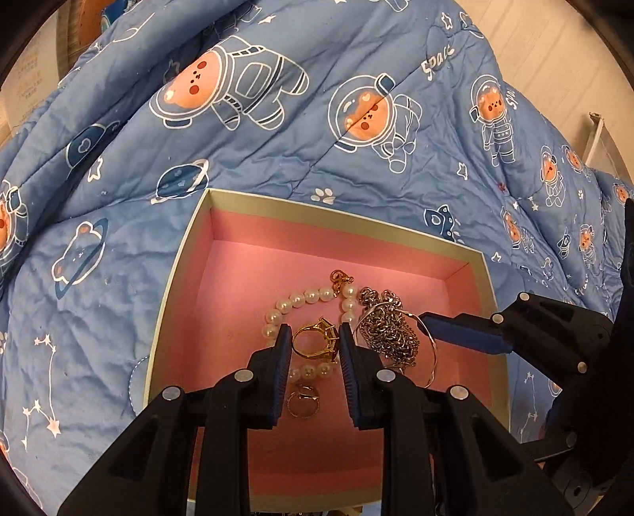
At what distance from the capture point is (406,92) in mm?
173

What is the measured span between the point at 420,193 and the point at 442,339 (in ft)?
0.55

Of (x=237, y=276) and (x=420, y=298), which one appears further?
(x=420, y=298)

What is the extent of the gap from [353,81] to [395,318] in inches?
7.48

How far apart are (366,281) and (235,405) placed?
0.13 meters

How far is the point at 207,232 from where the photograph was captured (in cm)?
13.5

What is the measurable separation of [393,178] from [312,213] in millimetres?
126

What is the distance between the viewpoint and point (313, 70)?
0.14 m

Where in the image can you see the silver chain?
(389,329)

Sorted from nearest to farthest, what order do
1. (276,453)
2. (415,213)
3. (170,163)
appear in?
(276,453), (170,163), (415,213)

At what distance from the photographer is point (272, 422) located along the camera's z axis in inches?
2.60

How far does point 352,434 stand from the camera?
12.1 cm

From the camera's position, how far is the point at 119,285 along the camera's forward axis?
0.12 meters

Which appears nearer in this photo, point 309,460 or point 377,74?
point 309,460

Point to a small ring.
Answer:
[302, 400]

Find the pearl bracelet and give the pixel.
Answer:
[313, 295]

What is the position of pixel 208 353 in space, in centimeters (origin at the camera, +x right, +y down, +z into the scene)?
(-6.2, 4.9, 12.3)

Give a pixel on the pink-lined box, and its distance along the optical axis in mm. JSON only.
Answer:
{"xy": [190, 255], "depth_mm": 111}

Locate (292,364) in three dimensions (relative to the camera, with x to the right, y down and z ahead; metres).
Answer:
(-0.014, 0.056, 0.133)

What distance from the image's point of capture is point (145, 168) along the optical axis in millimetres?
139

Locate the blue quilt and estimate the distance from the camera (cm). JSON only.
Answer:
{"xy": [277, 131], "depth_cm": 17.0}

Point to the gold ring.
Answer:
(315, 338)

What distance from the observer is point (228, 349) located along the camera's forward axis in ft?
0.42
